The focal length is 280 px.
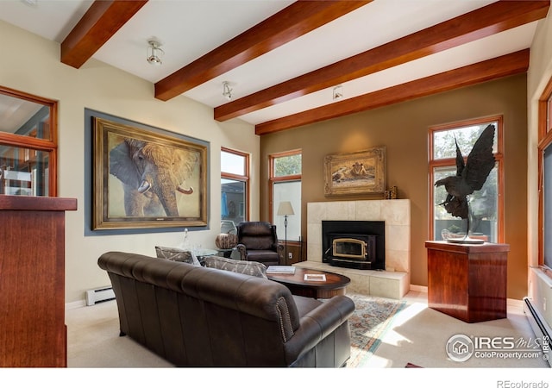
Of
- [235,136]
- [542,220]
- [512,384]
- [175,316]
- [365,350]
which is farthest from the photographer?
[235,136]

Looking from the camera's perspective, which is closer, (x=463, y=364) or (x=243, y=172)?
(x=463, y=364)

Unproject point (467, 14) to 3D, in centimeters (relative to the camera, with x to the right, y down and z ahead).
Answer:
(194, -183, 287)

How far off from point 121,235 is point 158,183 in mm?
946

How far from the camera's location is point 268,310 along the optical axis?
1381 mm

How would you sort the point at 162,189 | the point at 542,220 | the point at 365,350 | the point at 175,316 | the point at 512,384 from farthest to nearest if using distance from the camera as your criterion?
the point at 162,189
the point at 542,220
the point at 365,350
the point at 175,316
the point at 512,384

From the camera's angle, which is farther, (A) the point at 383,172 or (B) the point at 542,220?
(A) the point at 383,172

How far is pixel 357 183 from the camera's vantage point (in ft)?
16.8

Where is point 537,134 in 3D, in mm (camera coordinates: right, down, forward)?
(3095, -709, 3338)

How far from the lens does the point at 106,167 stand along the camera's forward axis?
3.88m

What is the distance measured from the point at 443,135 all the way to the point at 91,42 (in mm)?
4873

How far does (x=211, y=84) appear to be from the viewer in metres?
4.53

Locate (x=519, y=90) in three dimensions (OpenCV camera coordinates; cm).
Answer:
(325, -138, 376)

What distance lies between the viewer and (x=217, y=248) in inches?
208

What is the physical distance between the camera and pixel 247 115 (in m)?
5.87

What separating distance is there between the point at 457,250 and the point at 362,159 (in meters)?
2.31

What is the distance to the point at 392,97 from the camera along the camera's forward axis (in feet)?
14.9

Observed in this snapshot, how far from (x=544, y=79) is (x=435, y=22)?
1213 mm

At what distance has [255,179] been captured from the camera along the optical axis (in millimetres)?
6469

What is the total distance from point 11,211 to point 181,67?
3.99m

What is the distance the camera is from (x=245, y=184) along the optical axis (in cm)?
634

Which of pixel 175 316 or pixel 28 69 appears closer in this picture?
pixel 175 316

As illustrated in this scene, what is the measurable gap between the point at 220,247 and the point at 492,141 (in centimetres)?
422
